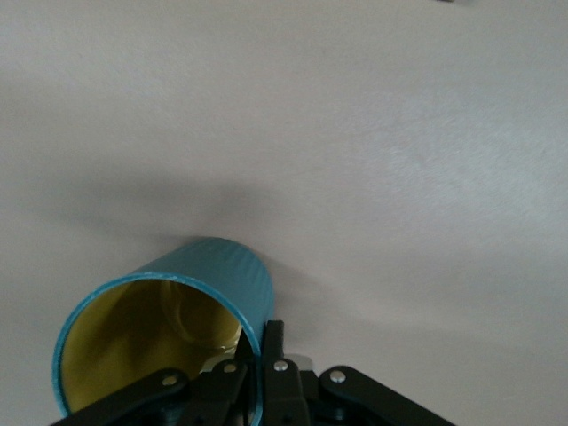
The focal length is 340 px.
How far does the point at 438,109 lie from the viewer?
0.659 feet

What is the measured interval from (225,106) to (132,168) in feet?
0.225

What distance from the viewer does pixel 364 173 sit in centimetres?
20.6

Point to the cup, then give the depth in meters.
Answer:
(177, 324), 0.214 meters

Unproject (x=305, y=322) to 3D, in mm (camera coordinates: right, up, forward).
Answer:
(12, -68, 217)

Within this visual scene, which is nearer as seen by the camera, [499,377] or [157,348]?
[157,348]

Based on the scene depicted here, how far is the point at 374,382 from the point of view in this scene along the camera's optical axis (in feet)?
0.349

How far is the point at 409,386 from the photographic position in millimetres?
219

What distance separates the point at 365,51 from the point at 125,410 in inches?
8.01

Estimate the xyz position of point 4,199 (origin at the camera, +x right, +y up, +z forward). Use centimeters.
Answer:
(-17.9, 1.0, 21.6)

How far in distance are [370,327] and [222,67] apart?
183 millimetres

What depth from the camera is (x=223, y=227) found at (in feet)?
0.698

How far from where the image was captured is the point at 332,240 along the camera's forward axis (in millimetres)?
211

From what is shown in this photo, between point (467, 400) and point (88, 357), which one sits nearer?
point (88, 357)

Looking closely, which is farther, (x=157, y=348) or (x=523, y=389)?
(x=523, y=389)

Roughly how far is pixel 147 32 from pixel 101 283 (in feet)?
0.515

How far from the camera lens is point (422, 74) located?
0.199m

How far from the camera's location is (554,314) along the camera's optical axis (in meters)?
0.211
